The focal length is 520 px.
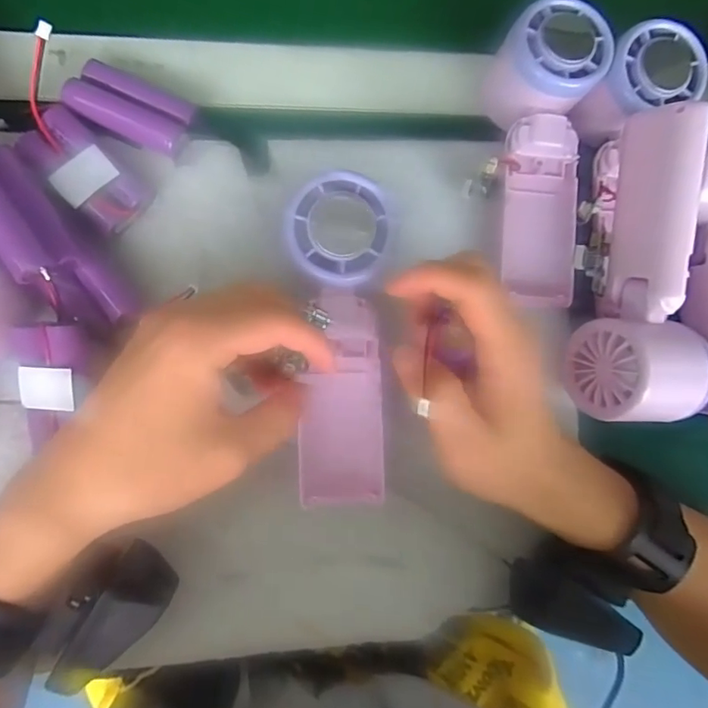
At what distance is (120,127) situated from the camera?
0.271 meters

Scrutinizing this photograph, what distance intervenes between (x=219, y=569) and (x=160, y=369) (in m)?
0.136

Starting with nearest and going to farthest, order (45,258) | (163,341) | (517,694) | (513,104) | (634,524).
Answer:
(163,341) < (45,258) < (634,524) < (513,104) < (517,694)

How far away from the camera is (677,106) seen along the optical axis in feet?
0.852

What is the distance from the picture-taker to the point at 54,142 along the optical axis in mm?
253

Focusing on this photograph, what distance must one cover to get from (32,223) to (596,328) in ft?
0.963

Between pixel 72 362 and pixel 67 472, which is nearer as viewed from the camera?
pixel 67 472

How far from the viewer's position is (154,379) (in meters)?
0.191

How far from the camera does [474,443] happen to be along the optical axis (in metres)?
0.229

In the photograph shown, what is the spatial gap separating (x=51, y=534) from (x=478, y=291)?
19.1 cm

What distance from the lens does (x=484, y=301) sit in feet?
0.713

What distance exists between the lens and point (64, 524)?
0.194 meters

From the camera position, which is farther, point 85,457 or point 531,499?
point 531,499

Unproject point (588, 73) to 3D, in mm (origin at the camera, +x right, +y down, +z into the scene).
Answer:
(128, -154, 280)

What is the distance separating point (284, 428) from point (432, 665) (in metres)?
0.265

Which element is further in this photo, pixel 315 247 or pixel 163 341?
pixel 315 247

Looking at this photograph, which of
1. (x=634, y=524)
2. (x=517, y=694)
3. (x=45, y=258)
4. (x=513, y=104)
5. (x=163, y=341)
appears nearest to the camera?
(x=163, y=341)

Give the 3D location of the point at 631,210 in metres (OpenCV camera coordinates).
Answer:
(0.150, -0.079, 0.285)

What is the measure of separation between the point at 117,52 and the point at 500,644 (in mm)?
467

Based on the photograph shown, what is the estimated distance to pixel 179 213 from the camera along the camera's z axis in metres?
0.279

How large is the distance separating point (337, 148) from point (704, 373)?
0.765 feet

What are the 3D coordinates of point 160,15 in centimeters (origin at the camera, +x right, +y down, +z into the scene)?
(-21.1, -36.9, 52.9)

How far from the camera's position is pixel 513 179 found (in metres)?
0.302
